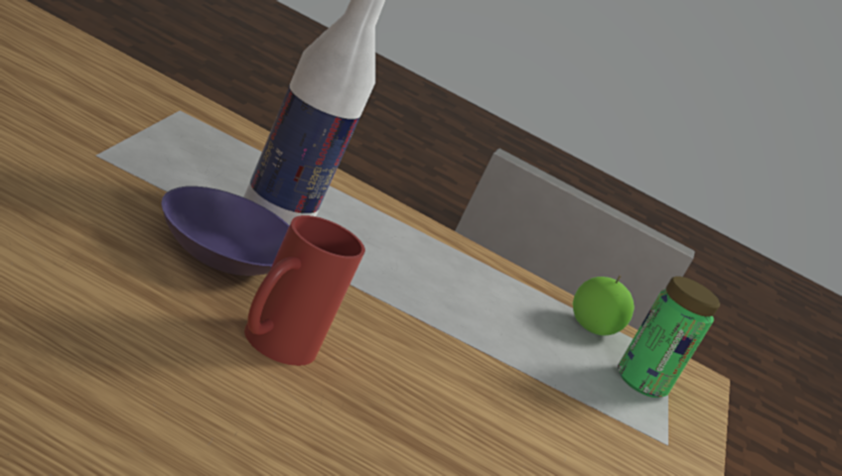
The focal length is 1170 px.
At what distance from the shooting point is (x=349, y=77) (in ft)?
3.67

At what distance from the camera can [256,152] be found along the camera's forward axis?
1384mm

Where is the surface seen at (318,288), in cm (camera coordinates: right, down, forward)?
(-8.4, 4.1, 96.5)

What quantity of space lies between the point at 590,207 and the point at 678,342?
2.66 metres

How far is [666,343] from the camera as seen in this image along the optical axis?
3.995 feet

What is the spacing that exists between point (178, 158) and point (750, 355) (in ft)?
11.30

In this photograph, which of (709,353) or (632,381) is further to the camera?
(709,353)

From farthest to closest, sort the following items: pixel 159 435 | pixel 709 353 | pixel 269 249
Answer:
pixel 709 353
pixel 269 249
pixel 159 435

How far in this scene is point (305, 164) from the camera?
1152 mm

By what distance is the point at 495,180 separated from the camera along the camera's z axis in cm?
391.7

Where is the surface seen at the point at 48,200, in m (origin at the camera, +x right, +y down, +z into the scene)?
(-0.339, -0.034, 1.067)

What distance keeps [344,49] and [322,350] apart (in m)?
0.29

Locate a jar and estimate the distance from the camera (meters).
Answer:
[668,337], 1.216 meters

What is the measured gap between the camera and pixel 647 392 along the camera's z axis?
4.064ft

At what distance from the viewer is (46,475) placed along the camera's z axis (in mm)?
750

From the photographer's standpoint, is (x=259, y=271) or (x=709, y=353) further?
(x=709, y=353)

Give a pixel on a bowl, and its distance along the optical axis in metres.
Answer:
(224,229), 1.154 metres

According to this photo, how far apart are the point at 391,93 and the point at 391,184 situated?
1.14 meters

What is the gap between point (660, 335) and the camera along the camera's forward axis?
1219 millimetres
